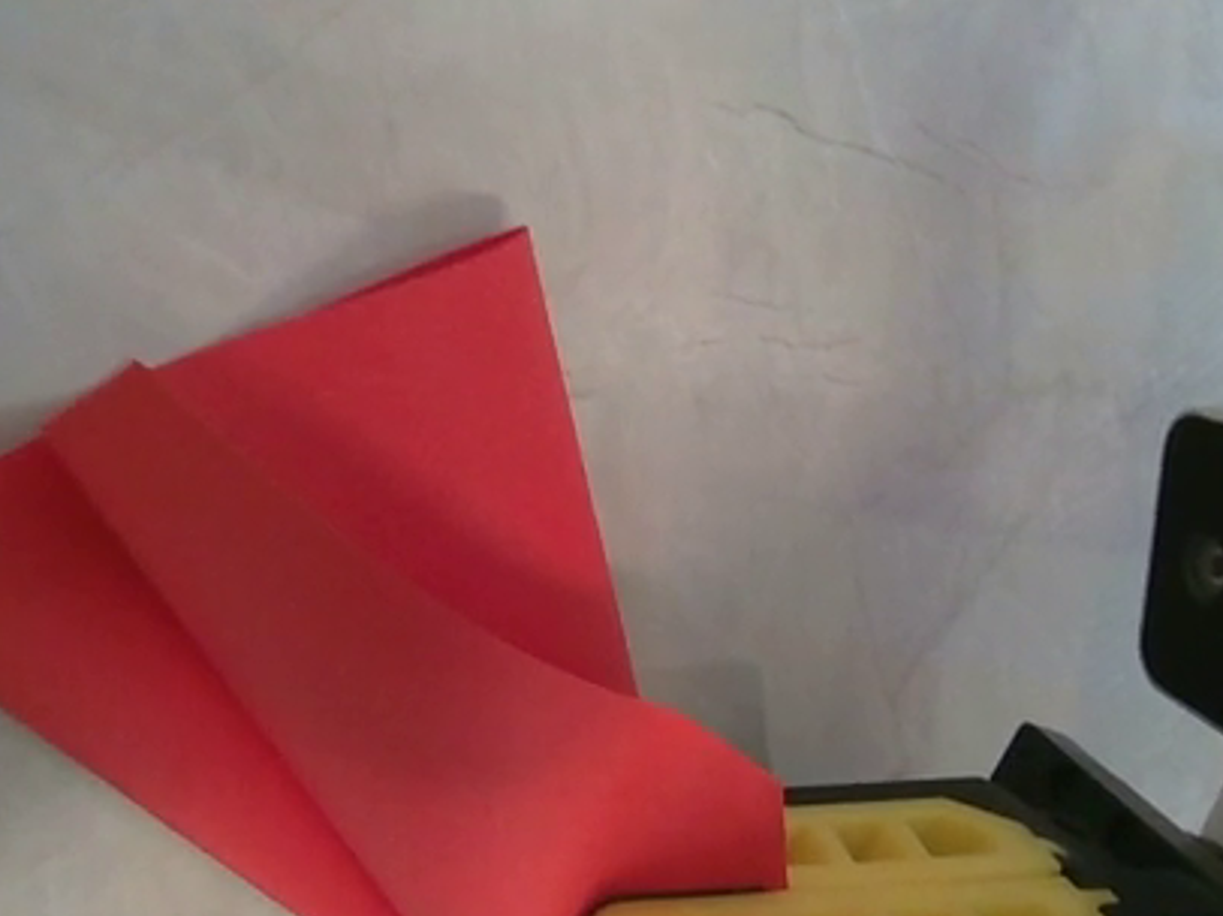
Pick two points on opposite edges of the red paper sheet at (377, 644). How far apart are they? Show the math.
Real span ≈ 6.8 cm
Edges: (223, 864), (561, 384)
Span in the image = √((561 - 223)² + (864 - 384)²) = 587 px
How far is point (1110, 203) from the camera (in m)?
0.261
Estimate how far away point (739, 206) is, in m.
0.168
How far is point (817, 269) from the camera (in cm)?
18.4
